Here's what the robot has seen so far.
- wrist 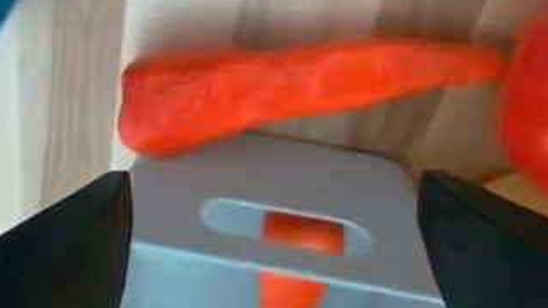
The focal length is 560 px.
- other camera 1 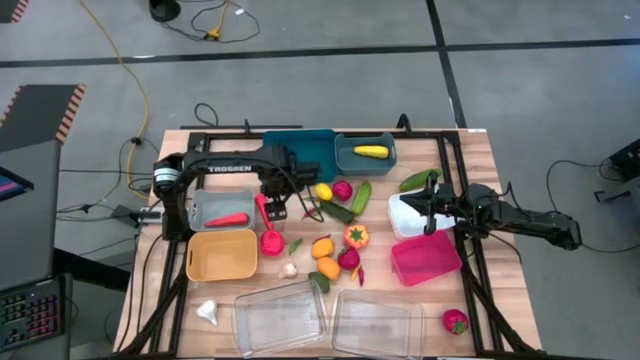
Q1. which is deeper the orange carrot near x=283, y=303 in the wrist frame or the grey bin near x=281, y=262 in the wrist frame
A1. The orange carrot

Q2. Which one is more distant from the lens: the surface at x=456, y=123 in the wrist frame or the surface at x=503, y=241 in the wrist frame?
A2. The surface at x=456, y=123 in the wrist frame

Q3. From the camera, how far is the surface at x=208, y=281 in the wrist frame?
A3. 30.3 cm

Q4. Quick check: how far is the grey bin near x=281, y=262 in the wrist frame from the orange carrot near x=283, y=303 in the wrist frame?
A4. 9.2 cm

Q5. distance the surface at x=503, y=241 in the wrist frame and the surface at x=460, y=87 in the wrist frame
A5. 16.0 cm

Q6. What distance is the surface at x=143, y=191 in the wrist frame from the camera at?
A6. 19.7 cm

